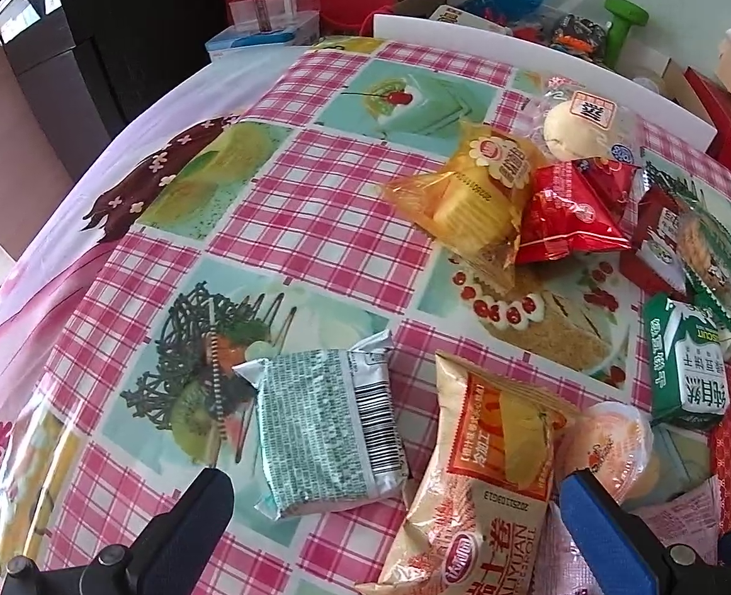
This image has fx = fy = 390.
Operator: How far is the spot at pixel [136, 481] from where the picture was taken? (in centimetres)
Robot: 14.6 cm
Operator: the camera and the spot at pixel [468, 149] more than 10 cm apart? True or false?
Robot: true
Operator: Please compare the spot at pixel [435, 496] and the spot at pixel [254, 167] and say which is nearer to the camera.
Robot: the spot at pixel [435, 496]
Operator: Depth to the spot at pixel [300, 246], please. (in centimetres)
Robot: 21.1 cm
Operator: Depth to the spot at pixel [433, 500], please. (in centimetres)
Robot: 11.4 cm
Operator: Estimate depth: the spot at pixel [147, 157]. (in centimetres)
Robot: 27.7 cm
